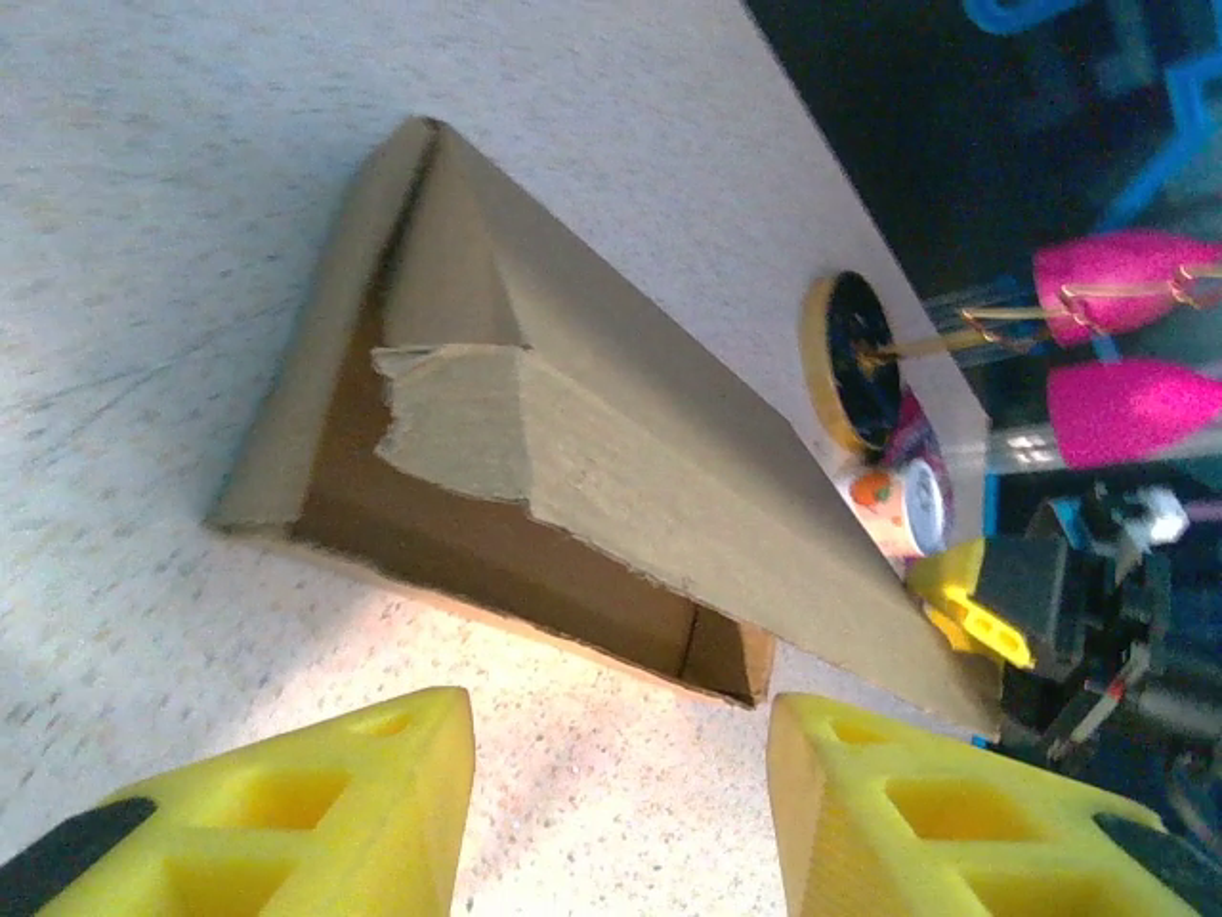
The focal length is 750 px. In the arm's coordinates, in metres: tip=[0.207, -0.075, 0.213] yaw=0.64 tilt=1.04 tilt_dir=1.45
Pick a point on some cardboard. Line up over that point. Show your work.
Cardboard: pixel (489, 428)
Where the gripper would land: (118, 656)
Gap right in the picture ≈ 0.020 m
Gap up in the picture ≈ 0.051 m
Picture right, in the arm's axes = (cos(yaw), sin(yaw)) = (cos(0.64), sin(0.64)) = (0.802, 0.597)
Picture up, in the arm's axes = (-sin(yaw), cos(yaw)) = (-0.597, 0.802)
Move = gap right * picture right + gap up * picture up = 0.020 * (0.802, 0.597) + 0.051 * (-0.597, 0.802) = (-0.014, 0.053) m
Goal = tip + move = (0.207, -0.075) + (-0.014, 0.053) = (0.193, -0.022) m
Distance to move = sqrt((-0.014)^2 + 0.053^2) = 0.055 m
Lined up before moving (within 0.02 m)? 0.055 >= 0.02, so no
